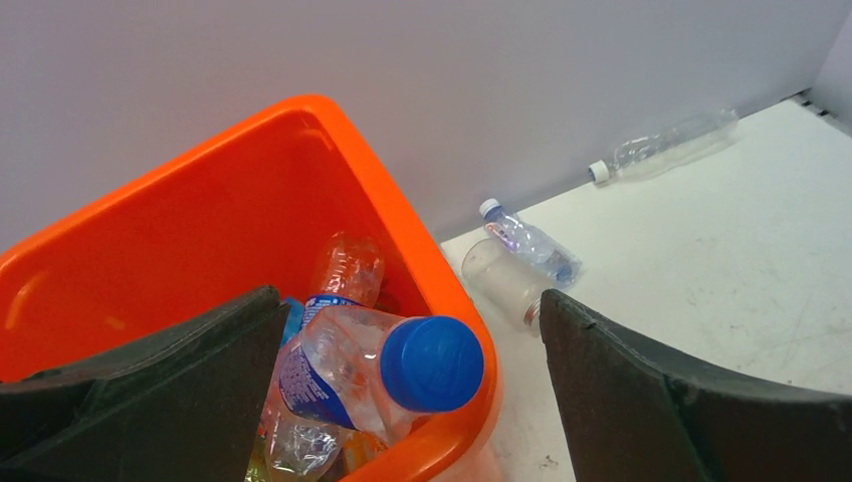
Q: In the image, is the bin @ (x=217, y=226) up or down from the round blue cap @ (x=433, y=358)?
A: Up.
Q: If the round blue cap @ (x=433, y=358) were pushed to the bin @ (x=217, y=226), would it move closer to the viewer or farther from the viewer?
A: Farther.
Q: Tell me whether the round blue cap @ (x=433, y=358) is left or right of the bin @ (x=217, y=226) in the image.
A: Right.
